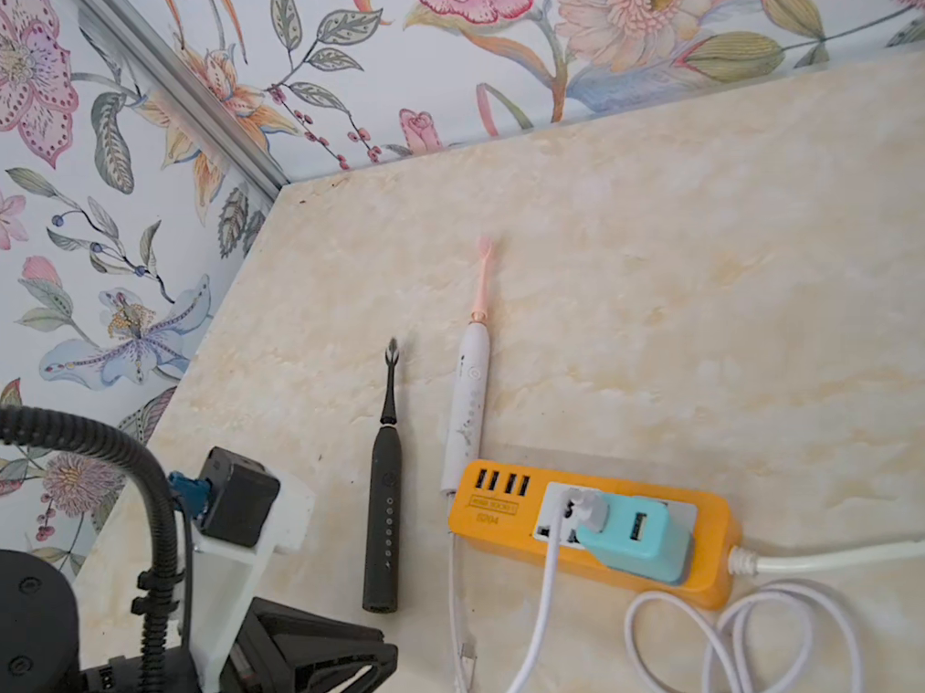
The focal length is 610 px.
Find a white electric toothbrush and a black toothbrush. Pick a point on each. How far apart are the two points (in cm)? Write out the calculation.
White electric toothbrush: pixel (476, 342), depth ≈ 46.3 cm
Black toothbrush: pixel (384, 453), depth ≈ 46.7 cm
Offset in the image plane ≈ 10.4 cm
Depth offset = 46.7 - 46.3 = 0.4 cm
Distance = √(offset in the image plane² + depth offset²) = √(10.4² + 0.4²) = 10.4 cm
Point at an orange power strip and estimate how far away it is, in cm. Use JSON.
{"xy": [500, 514], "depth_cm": 37.5}
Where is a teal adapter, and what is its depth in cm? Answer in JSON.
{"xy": [640, 544], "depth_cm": 27.5}
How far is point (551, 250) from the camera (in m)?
0.482
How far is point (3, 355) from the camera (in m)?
0.688
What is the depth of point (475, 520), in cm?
38.3
